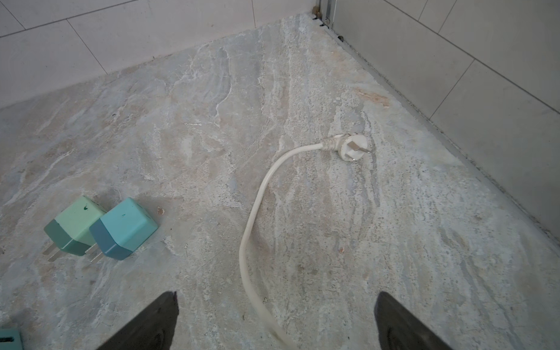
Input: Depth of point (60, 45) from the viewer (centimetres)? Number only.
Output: 34.1
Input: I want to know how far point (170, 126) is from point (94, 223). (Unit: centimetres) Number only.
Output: 15.2
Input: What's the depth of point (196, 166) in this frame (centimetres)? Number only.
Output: 25.6
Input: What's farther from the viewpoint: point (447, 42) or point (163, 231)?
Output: point (447, 42)
